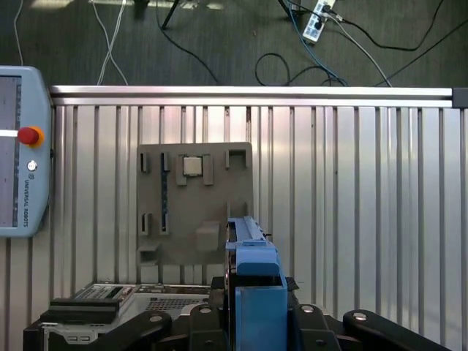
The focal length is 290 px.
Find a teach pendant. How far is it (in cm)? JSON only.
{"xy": [22, 153], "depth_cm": 49.4}
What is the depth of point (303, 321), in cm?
10.4
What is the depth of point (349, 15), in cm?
139.7
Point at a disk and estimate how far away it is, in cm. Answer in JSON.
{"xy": [256, 281], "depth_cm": 12.7}
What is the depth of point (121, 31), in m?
1.388
